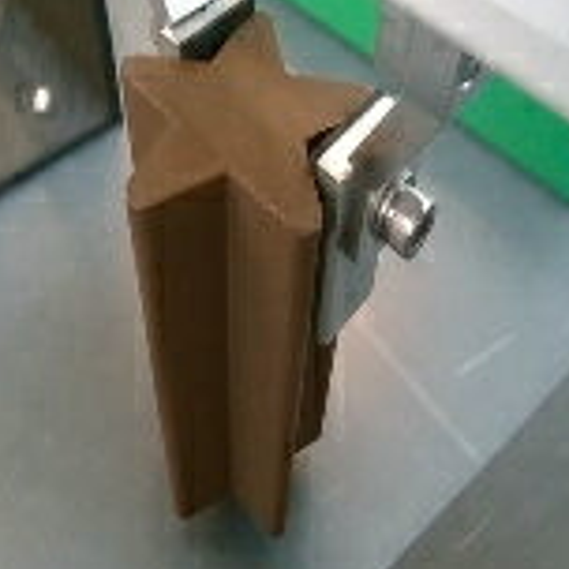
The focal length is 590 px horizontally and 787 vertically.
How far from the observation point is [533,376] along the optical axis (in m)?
0.229

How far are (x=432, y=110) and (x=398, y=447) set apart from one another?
4.92 inches

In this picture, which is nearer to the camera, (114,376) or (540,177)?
(114,376)

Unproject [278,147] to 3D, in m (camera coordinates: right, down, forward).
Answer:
(-0.001, -0.019, 0.114)

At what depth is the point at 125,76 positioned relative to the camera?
12.6 cm

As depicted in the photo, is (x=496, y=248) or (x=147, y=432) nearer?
(x=147, y=432)

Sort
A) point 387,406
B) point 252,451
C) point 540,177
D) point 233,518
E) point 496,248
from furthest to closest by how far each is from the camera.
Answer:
1. point 540,177
2. point 496,248
3. point 387,406
4. point 233,518
5. point 252,451

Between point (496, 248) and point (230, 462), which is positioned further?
point (496, 248)

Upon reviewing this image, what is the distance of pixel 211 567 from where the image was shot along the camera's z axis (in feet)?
0.602

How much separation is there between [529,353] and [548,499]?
75 mm

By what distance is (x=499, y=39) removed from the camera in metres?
0.074

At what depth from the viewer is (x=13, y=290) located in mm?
239

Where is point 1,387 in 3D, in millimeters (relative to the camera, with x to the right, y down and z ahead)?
(-108, 29, 214)

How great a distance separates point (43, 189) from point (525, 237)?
0.220 m

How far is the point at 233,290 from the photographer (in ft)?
0.393

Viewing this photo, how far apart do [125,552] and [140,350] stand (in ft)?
0.203

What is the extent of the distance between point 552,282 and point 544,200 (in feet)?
0.128

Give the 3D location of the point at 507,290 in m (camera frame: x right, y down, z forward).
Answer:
(0.093, 0.002, 0.251)

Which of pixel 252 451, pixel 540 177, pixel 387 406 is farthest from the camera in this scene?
pixel 540 177

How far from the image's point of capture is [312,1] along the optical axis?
34.6 cm

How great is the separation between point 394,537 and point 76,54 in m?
0.230

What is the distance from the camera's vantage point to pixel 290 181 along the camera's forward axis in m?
0.108

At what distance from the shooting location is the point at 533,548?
0.154 meters
